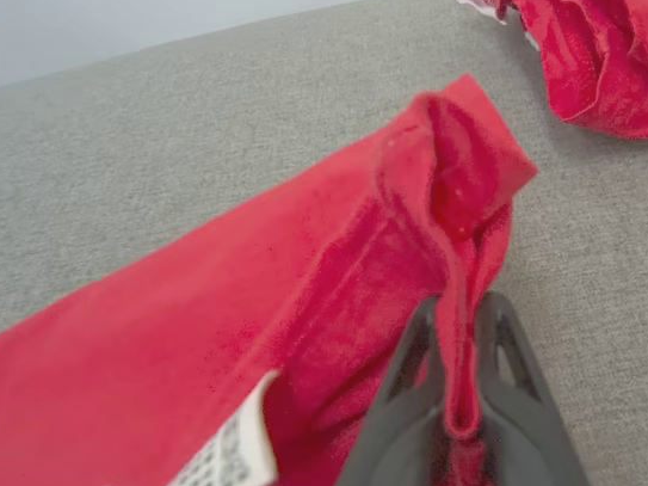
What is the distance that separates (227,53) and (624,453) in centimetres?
29.1

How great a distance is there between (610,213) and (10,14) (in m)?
0.554

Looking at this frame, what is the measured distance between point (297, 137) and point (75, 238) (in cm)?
8.9

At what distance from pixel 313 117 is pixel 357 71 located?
0.039m

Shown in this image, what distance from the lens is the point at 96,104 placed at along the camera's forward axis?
33.4 centimetres

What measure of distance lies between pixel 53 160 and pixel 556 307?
0.770 ft

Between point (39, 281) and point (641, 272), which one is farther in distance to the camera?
point (39, 281)

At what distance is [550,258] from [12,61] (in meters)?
0.567

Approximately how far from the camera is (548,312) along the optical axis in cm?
15.7

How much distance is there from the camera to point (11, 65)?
0.597m

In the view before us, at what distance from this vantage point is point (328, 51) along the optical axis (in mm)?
306

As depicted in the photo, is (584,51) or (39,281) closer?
(584,51)

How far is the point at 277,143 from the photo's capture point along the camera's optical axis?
252mm

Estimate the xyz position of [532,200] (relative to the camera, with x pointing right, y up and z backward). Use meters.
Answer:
(0.068, 0.014, -0.185)

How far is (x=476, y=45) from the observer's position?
0.268 metres

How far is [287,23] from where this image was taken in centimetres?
35.7

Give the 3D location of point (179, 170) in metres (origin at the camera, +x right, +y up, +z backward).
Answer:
(-0.056, 0.029, -0.259)

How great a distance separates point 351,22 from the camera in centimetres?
33.1

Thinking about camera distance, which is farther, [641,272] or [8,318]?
[8,318]

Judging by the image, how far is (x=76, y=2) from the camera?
0.553 metres

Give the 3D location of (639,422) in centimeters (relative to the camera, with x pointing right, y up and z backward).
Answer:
(7.5, -4.4, -12.9)
